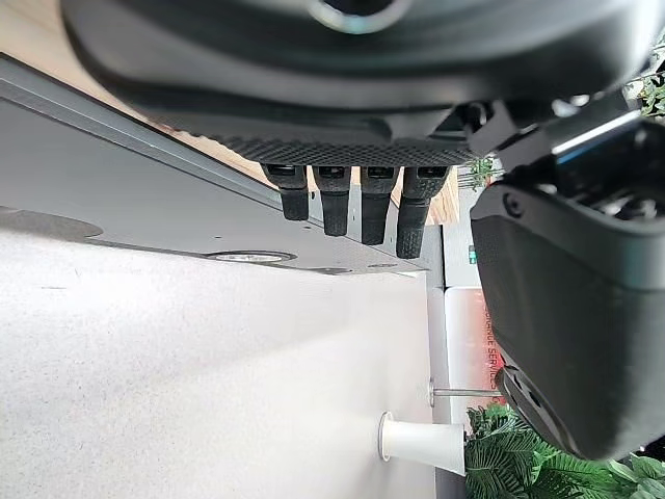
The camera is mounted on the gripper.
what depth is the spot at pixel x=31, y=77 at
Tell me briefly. 0.089 metres or so.
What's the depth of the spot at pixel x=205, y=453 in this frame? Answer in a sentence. The depth is 0.704 metres.
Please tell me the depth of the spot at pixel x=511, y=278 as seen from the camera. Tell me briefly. 0.068 metres from the camera.
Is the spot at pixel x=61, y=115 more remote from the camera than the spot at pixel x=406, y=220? no
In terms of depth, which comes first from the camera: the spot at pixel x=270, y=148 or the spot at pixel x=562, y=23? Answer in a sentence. The spot at pixel x=562, y=23 is closer to the camera.
